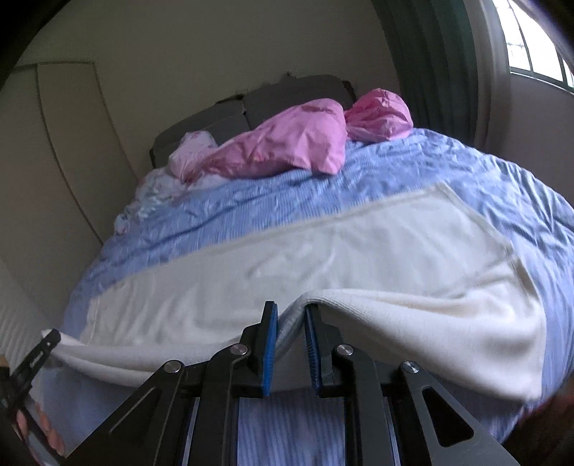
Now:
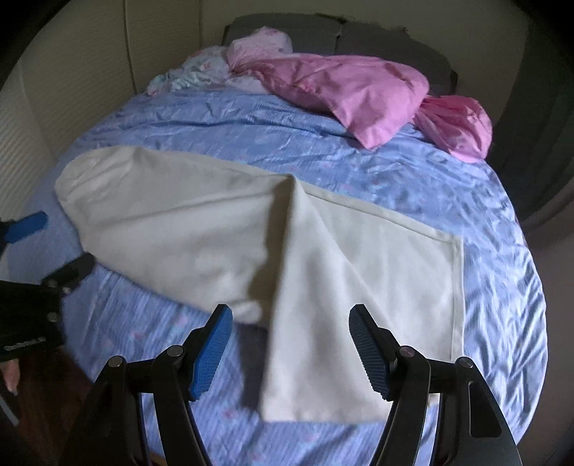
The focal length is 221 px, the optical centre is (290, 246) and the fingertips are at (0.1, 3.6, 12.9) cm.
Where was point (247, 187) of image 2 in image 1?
[274, 244]
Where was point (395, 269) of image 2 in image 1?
[420, 226]
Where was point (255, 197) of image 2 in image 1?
[287, 246]
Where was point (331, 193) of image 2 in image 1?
[338, 214]
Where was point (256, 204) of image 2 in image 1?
[291, 250]
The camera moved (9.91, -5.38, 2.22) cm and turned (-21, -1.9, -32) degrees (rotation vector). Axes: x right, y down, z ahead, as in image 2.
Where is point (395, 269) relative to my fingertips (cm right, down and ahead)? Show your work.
Match in image 1: (420, 226)
Lens distortion: too large to triangulate
Estimated depth ≈ 29.8 cm
Right of the camera ≈ 15.4 cm
Down from the camera ≈ 3.4 cm
From the fingertips = (right, down, depth) − fingertips = (15.4, 3.4, 29.8) − (0.1, 3.6, 12.9) = (15.3, -0.2, 16.9) cm
Between the fingers? no
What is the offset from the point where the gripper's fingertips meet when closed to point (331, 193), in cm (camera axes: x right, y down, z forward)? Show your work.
Match in image 1: (338, 214)
Lens distortion: small
Without the rotation = (338, 214) rotated by (21, 1.9, 32) degrees = (385, 165)
Disparity in x = 385 − 331 = 54 px
Pixels from centre = 385 − 290 = 95 px
Depth = (focal length × move right − pixels from centre × move ahead) ÷ disparity = (221 × 9.91 − 95 × 2.22) ÷ 54 = (2190.11 − 210.9) ÷ 54 = 1979.21 ÷ 54 = 36.7 cm
Right of the camera ≈ 6.9 cm
Down from the camera ≈ -9.0 cm
From the fingertips = (right, down, depth) − fingertips = (6.9, -9.0, 36.7) − (0.1, 3.6, 12.9) = (6.8, -12.6, 23.8) cm
Between the fingers? no
